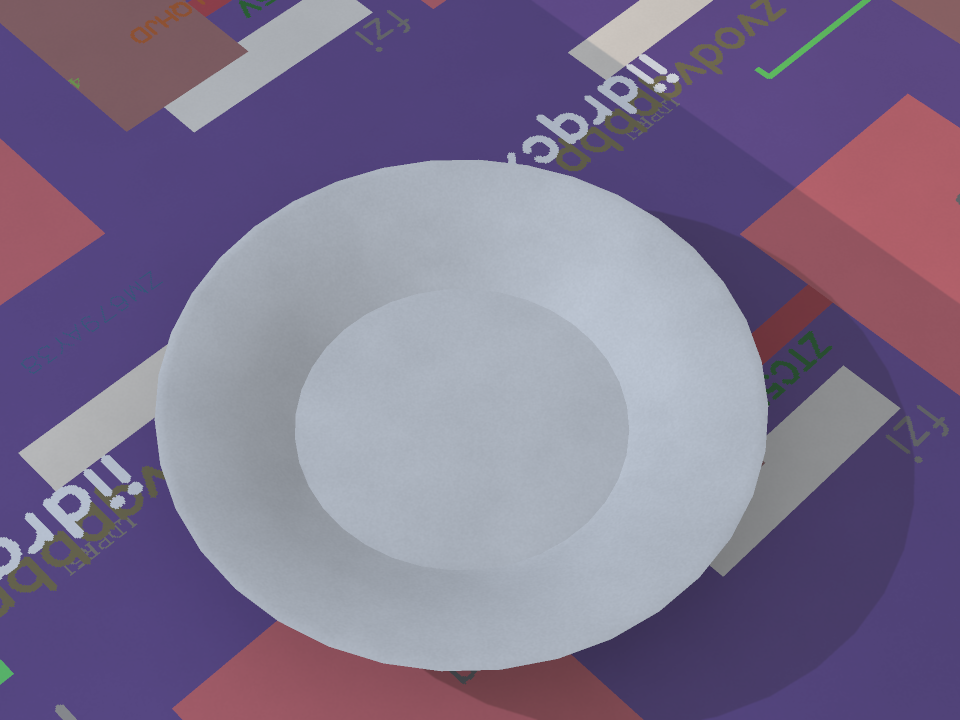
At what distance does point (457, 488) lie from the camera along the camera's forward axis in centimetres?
45.7

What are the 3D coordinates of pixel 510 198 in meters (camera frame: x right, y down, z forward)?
(0.009, -0.045, 0.497)

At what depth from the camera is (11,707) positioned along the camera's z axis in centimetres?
42.6

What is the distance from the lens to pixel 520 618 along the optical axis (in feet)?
1.395

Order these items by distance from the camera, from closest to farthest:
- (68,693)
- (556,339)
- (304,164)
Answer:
(68,693), (556,339), (304,164)

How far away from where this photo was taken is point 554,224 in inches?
19.45

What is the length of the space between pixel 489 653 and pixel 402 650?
2.0 cm

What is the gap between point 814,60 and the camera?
550 mm

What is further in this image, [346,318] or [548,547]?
[346,318]

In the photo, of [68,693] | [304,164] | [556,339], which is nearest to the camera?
[68,693]

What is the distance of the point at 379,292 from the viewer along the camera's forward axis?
49.0 cm

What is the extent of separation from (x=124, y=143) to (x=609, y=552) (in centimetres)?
19.8

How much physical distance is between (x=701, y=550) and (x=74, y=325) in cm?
18.4

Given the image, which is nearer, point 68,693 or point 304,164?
point 68,693

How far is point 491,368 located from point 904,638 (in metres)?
0.127

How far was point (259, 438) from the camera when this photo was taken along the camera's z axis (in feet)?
1.508

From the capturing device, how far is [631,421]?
0.469 m

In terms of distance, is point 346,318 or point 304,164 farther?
point 304,164

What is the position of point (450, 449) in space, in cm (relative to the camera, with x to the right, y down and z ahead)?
(-0.8, 2.3, 46.4)

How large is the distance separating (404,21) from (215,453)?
174 millimetres

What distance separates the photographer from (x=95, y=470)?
0.464 m

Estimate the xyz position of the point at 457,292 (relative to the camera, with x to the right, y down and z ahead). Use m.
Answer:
(-0.006, -0.019, 0.493)

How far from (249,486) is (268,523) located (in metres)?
0.012
